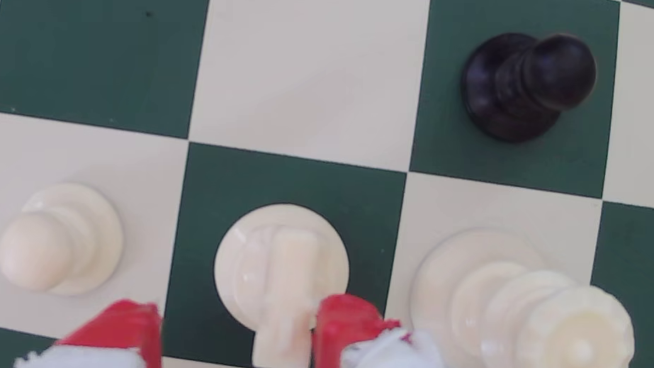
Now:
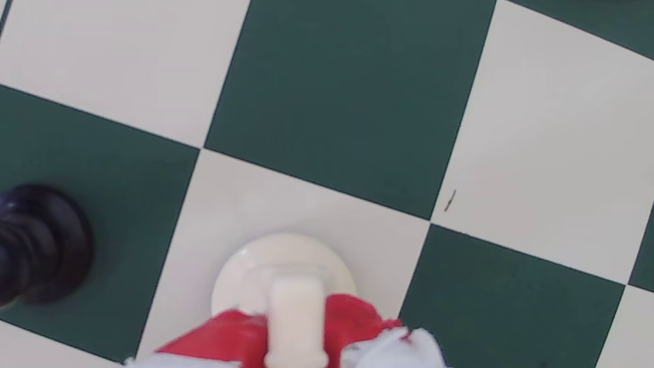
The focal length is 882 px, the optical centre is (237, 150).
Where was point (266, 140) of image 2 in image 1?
out of view
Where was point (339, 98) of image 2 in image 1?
out of view
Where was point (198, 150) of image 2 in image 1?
out of view
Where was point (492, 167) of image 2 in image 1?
out of view
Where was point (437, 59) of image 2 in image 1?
out of view
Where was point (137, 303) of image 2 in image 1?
out of view
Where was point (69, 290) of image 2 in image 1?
out of view
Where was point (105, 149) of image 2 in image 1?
out of view
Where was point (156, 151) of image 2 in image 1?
out of view
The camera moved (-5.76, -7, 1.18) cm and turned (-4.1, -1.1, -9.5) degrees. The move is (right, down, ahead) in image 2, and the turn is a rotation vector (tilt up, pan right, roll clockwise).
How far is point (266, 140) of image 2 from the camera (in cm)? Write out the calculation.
In image 1: out of view, so can't triangulate
Depth by eye ~ 13.3 cm
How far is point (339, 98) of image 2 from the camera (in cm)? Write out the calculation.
In image 1: out of view, so can't triangulate
Depth by eye ~ 13.2 cm
